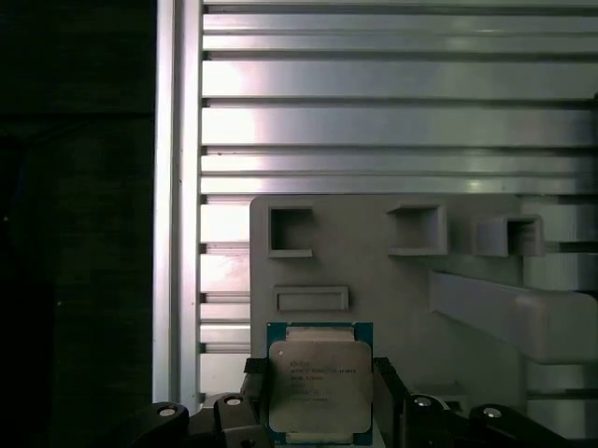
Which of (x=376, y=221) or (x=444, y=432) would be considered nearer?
(x=444, y=432)

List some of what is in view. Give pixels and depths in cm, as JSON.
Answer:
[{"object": "cpu", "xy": [320, 378], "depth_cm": 15.1}]

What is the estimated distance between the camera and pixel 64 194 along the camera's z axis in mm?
1136

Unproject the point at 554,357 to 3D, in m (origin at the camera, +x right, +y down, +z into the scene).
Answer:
(0.107, 0.054, 0.153)

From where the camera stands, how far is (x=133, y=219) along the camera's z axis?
113.3 cm

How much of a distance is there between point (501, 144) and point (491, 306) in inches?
6.45

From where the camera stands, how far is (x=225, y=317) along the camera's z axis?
0.30m

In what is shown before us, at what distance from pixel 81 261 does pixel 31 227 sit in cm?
19.2

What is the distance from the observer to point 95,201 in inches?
44.69

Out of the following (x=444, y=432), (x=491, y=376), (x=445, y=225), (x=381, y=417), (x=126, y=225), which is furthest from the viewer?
(x=126, y=225)

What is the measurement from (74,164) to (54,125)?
0.13 metres

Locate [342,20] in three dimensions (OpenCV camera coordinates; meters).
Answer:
(0.038, -0.174, 0.308)

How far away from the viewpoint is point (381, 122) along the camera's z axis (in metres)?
0.30

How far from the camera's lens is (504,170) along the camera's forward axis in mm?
304

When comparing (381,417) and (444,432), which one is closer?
(444,432)

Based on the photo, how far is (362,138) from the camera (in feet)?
1.00

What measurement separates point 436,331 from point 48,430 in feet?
4.22

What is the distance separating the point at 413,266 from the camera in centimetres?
29.3
